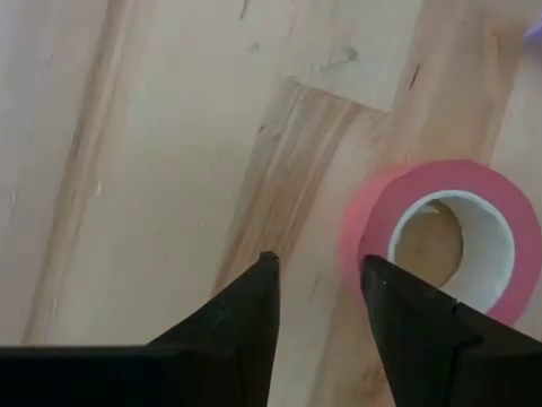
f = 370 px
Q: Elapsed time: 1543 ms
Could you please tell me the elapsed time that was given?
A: The elapsed time given is 1543 ms.
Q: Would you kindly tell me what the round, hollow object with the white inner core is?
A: It is a roll of pink tape.
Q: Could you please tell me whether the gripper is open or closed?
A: It is open.
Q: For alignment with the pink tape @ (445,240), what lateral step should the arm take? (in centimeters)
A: right by 5.2
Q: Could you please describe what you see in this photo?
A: A roll of pink tape rests on a pale wooden surface with visible grain and darker streaks. The black fingers of a gripper reach in from the bottom of the view, with one of them close to the roll. A small bit of something purple shows at the right edge near the top.
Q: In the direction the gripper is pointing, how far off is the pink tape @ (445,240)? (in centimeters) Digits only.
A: 3.8
